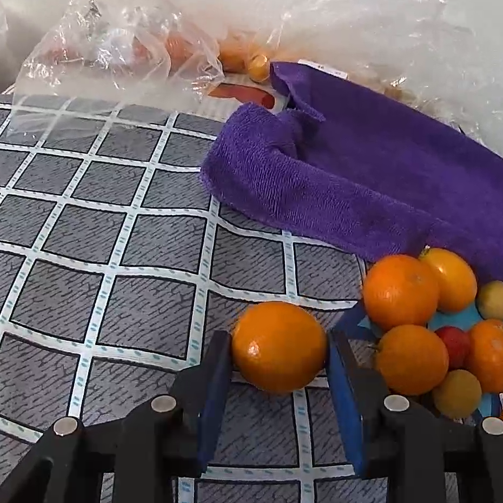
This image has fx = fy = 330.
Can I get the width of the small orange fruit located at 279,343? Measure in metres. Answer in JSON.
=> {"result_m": 0.033}
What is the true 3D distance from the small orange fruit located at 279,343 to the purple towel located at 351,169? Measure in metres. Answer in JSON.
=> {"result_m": 0.172}
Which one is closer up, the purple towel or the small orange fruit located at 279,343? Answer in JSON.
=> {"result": "small orange fruit"}
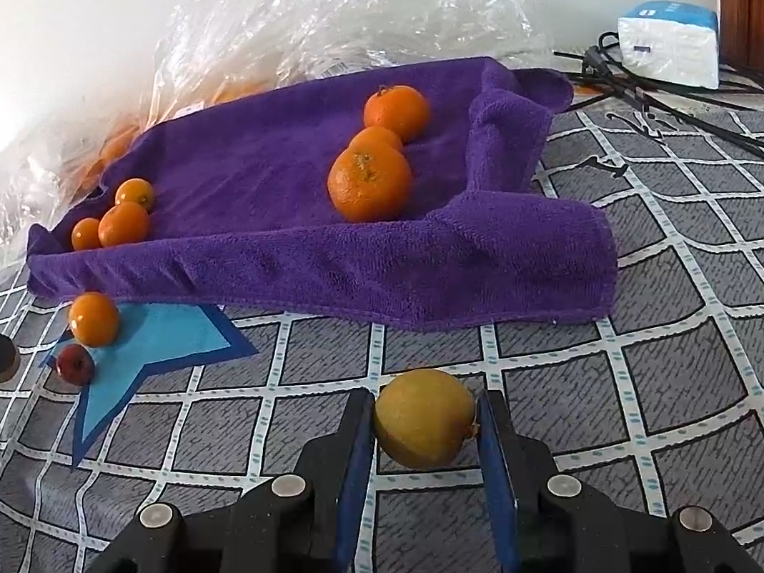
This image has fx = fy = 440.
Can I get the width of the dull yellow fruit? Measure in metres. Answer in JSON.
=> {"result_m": 0.025}
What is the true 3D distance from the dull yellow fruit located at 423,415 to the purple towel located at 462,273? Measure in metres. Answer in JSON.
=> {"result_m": 0.064}
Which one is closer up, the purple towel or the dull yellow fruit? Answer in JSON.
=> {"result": "dull yellow fruit"}
